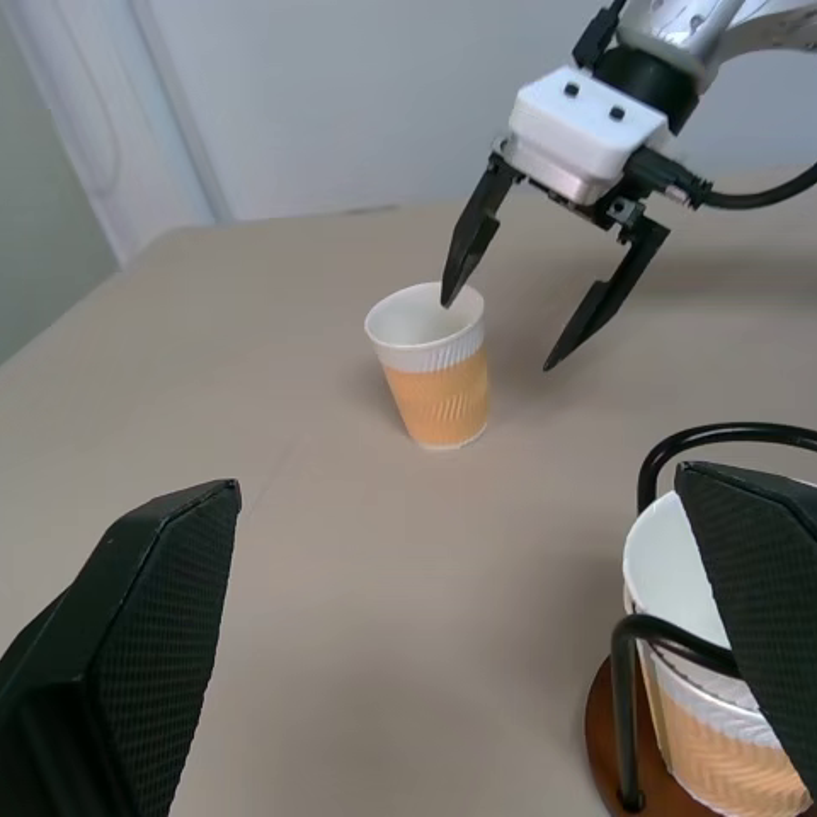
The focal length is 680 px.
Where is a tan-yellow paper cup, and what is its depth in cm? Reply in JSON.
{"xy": [429, 348], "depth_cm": 37.2}
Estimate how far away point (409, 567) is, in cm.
34.9
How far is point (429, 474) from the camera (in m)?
0.399
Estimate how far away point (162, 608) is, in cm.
7.4
